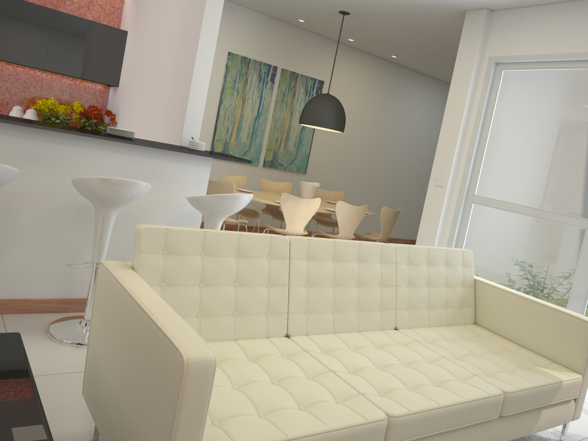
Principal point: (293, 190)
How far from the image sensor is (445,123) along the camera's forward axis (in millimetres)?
5526

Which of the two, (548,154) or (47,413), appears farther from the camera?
(548,154)

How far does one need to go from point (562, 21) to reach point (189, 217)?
12.5 feet

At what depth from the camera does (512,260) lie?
489 centimetres

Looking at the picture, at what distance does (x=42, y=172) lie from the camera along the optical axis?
3.19 m

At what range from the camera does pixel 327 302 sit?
2.70m

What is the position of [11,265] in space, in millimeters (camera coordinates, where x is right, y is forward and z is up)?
(-1764, 3177, -466)

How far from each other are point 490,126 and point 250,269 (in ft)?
12.3

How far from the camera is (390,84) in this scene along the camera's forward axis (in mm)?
8925

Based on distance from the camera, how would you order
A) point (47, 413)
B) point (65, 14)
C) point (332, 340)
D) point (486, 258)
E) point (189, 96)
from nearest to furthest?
point (47, 413), point (332, 340), point (189, 96), point (486, 258), point (65, 14)

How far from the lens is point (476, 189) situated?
530 cm

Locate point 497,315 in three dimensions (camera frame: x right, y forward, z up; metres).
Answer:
(1.33, 3.32, -0.82)

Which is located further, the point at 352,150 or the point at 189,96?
the point at 352,150

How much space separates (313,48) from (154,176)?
4.95 m

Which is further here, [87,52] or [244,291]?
[87,52]

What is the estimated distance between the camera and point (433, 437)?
2147 millimetres

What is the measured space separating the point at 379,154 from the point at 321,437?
7.62 m

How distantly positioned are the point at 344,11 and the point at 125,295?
538 cm

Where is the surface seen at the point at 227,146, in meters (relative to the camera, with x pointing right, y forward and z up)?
(-0.96, 7.32, 0.64)

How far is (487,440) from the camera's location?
93.5 inches

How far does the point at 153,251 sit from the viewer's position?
217 centimetres

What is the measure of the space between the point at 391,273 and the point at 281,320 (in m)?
0.82

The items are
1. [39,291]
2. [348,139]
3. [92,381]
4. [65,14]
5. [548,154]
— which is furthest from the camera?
[348,139]
